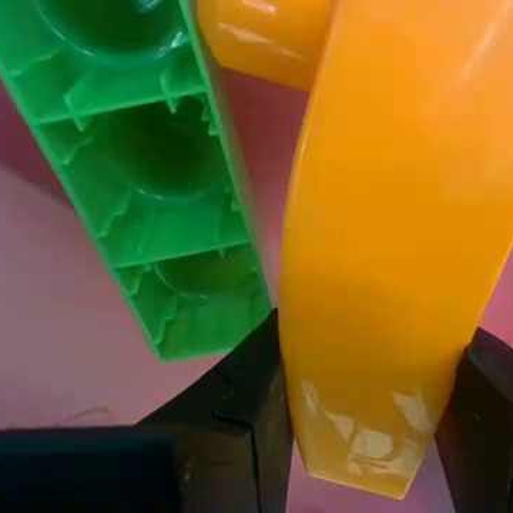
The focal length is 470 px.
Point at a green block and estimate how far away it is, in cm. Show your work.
Position in the image: (104, 64)
Opposite edges: (65, 190), (223, 102)
Apparent size = √((223 - 65)² + (190 - 102)²) = 181 px
True size ≈ 3.4 cm
Depth = focal length · true size / apparent size = 470 · 3.4 / 181 = 8.8 cm
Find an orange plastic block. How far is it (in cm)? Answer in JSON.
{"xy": [449, 77], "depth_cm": 6.4}
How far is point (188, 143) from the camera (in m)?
0.103
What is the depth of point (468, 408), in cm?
7.6
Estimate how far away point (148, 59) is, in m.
0.084
